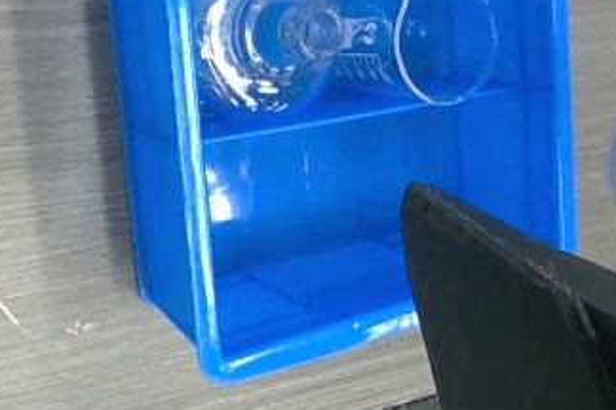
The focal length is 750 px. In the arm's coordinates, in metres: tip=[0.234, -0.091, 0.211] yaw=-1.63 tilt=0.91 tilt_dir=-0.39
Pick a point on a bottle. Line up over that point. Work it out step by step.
Bottle: at (269, 23)
Where the gripper would land: (14, 128)
Offset right in the image ≈ 0.091 m
Offset up in the image ≈ 0.044 m
Image right, in the arm's axes = (cos(yaw), sin(yaw)) = (cos(-1.63), sin(-1.63)) = (-0.059, -0.998)
Image up, in the arm's axes = (-sin(yaw), cos(yaw)) = (0.998, -0.059)
Move = offset right * image right + offset up * image up = 0.091 * (-0.059, -0.998) + 0.044 * (0.998, -0.059) = (0.039, -0.093) m
Goal = tip + move = (0.234, -0.091) + (0.039, -0.093) = (0.273, -0.184) m
Distance to move = sqrt(0.039^2 + (-0.093)^2) = 0.101 m
Lined up already (within 0.02 m)? 0.101 >= 0.02, so no
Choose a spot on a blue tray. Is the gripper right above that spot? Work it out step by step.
Blue tray: at (265, 217)
Where the gripper would land: (14, 128)
Offset right in the image ≈ 0.125 m
Offset up in the image ≈ -0.049 m
Image right, in the arm's axes = (cos(yaw), sin(yaw)) = (cos(-1.63), sin(-1.63)) = (-0.059, -0.998)
Image up, in the arm's axes = (-sin(yaw), cos(yaw)) = (0.998, -0.059)
Move = offset right * image right + offset up * image up = 0.125 * (-0.059, -0.998) + (-0.049) * (0.998, -0.059) = (-0.056, -0.122) m
Goal = tip + move = (0.234, -0.091) + (-0.056, -0.122) = (0.178, -0.213) m
Distance to move = sqrt((-0.056)^2 + (-0.122)^2) = 0.134 m
Lined up (within 0.02 m)? 0.134 >= 0.02, so no
